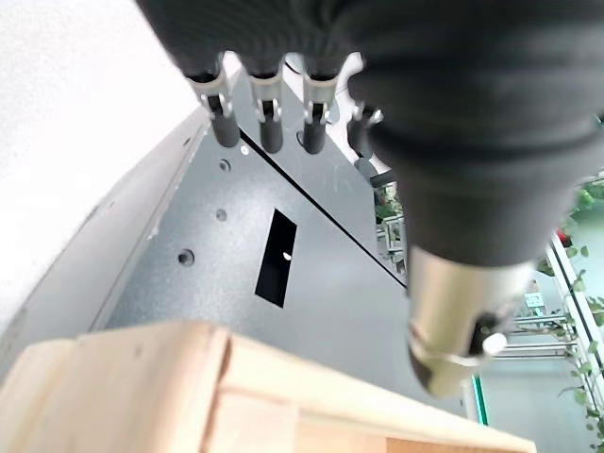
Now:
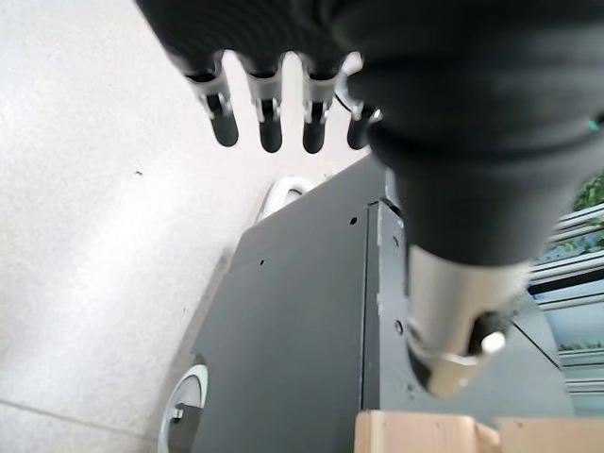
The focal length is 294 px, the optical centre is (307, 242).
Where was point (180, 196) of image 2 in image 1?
[42, 132]
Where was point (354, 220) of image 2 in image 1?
[187, 140]
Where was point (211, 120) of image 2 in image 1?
on the gripper
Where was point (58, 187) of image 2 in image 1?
out of view
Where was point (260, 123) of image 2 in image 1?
on the gripper
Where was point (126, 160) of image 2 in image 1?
out of view
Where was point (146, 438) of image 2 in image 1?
out of view
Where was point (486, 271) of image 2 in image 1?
on the gripper
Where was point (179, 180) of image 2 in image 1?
[44, 113]
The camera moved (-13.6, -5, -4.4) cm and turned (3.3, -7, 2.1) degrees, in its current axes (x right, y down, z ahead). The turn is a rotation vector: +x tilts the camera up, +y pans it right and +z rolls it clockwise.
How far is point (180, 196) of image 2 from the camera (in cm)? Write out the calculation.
In image 1: (42, 132)
Lens distortion: small
Corrected for the turn = (42, 132) rotated by (-3.3, 7, -2.1) degrees = (102, 168)
Parallax in x = 102 - 180 = -78 px
Pixels from centre = 102 - 307 = -205 px
Depth = (focal length · move right - pixels from centre · move ahead) / parallax = (294 · (-13.6) - (-205) · (-4.4)) / (-78) = (-3998.4 - 902) / (-78) = -4900.4 / (-78) = 62.8 cm
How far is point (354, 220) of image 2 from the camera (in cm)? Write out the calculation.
In image 1: (187, 140)
Lens distortion: small
Corrected for the turn = (187, 140) rotated by (-3.3, 7, -2.1) degrees = (226, 166)
Parallax in x = 226 - 354 = -128 px
Pixels from centre = 226 - 307 = -81 px
Depth = (focal length · move right - pixels from centre · move ahead) / parallax = (294 · (-13.6) - (-81) · (-4.4)) / (-128) = (-3998.4 - 356.4) / (-128) = -4354.8 / (-128) = 34.0 cm
